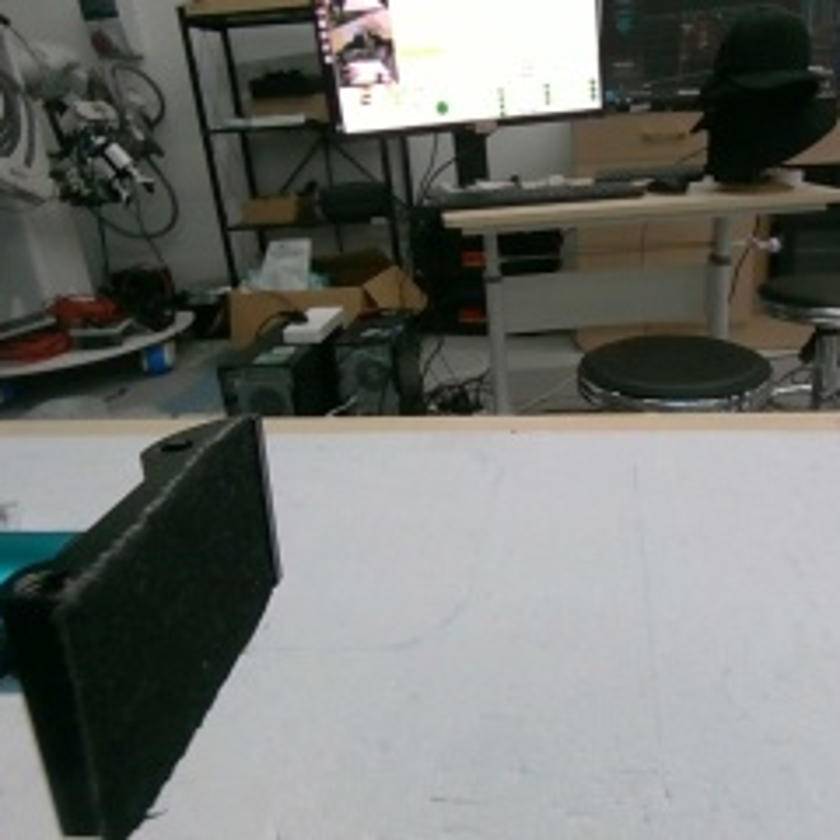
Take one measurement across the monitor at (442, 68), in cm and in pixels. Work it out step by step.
Physical size ≈ 60.8 cm
Edge pixels: (323, 68), (600, 68)
Size in pixels = 600 - 323 = 277 px
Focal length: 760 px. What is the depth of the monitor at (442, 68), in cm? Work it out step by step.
Distance from the camera = focal length · physical size / size in pixels = 760 · 60.8 / 277 = 166.8 cm
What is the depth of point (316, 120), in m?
2.902
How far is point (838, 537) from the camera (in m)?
0.335
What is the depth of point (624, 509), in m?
0.366
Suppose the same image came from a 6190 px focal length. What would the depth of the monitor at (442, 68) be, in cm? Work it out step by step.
Distance from the camera = focal length · physical size / size in pixels = 6190 · 60.8 / 277 = 1358.7 cm
